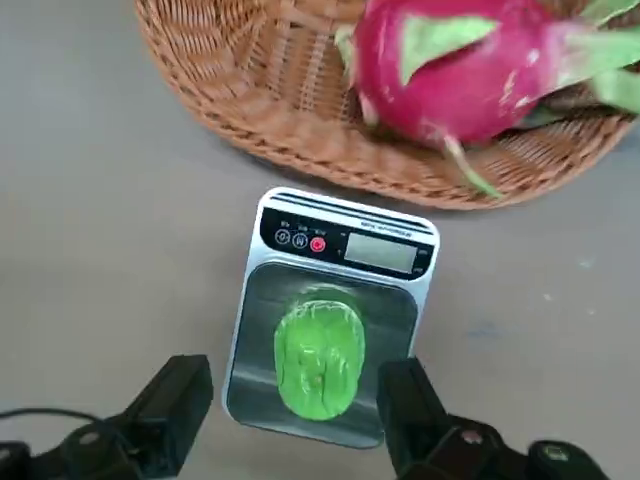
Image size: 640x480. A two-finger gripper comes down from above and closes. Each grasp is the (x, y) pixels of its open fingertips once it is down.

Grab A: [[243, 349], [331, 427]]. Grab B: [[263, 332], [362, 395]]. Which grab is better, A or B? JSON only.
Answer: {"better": "B", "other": "slips"}

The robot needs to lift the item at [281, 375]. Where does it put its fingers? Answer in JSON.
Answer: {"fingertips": [[262, 345], [377, 361]]}

